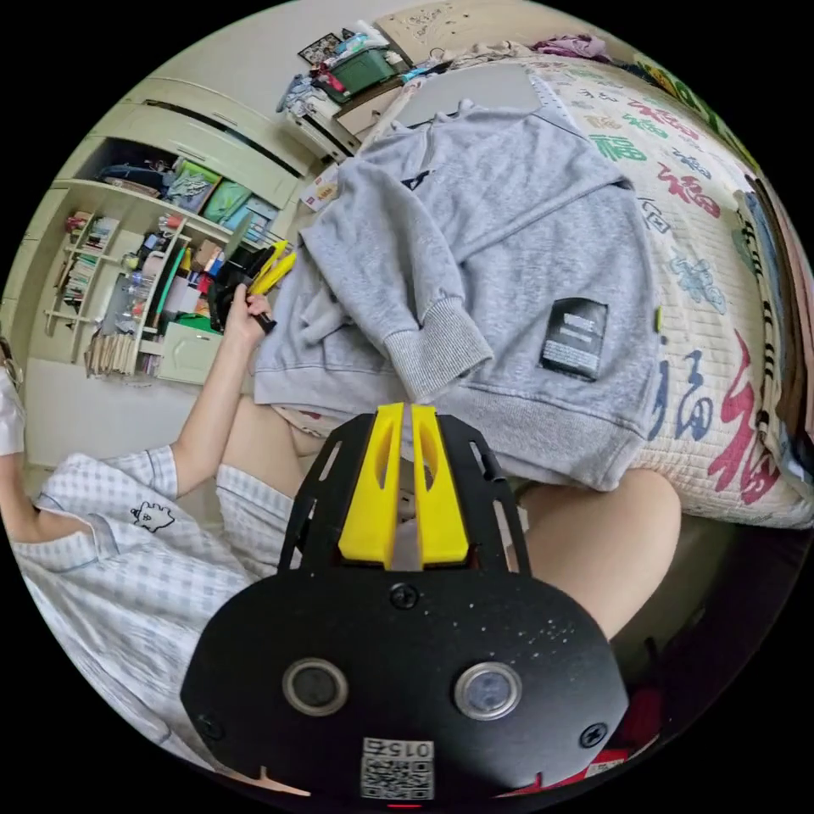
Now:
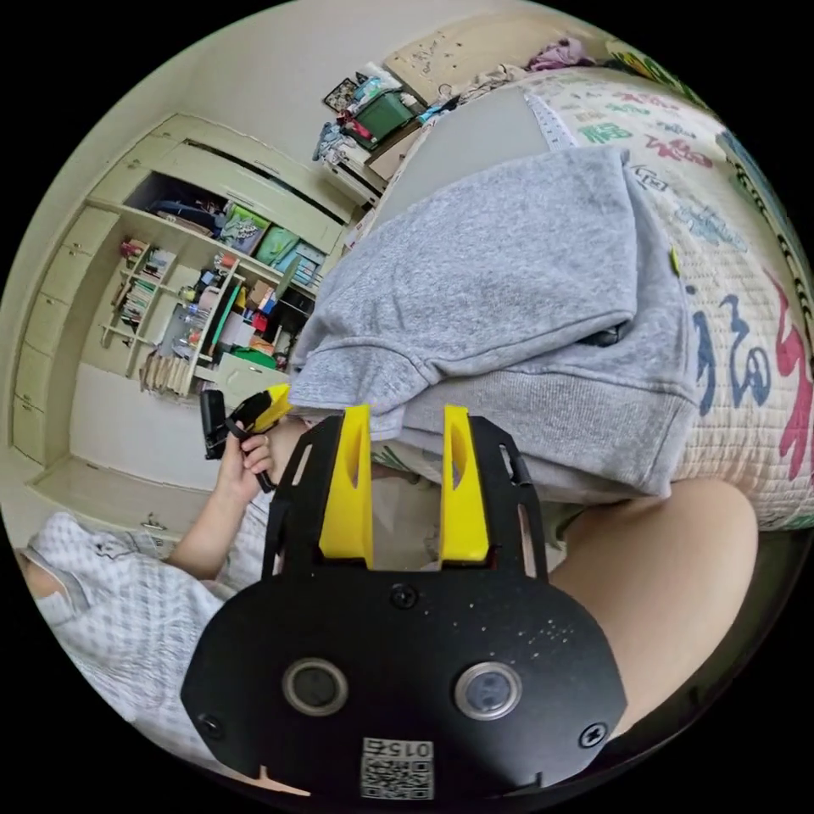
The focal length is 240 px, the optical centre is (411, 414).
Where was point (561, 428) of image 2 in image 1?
[543, 442]
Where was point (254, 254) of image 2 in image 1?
[202, 212]
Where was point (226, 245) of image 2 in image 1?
[173, 204]
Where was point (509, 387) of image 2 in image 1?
[506, 408]
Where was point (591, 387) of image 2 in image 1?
[571, 417]
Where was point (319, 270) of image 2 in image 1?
[270, 227]
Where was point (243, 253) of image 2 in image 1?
[191, 212]
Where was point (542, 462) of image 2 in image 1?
[525, 463]
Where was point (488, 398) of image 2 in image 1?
[487, 413]
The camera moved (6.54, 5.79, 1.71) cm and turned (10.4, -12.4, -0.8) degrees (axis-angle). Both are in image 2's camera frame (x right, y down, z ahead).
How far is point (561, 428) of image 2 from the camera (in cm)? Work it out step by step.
Match in image 1: (543, 442)
Lens distortion: too large to triangulate
Depth ≈ 16.7 cm
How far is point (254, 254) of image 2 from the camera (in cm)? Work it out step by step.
Match in image 1: (202, 212)
Lens distortion: too large to triangulate
Depth ≈ 180.1 cm
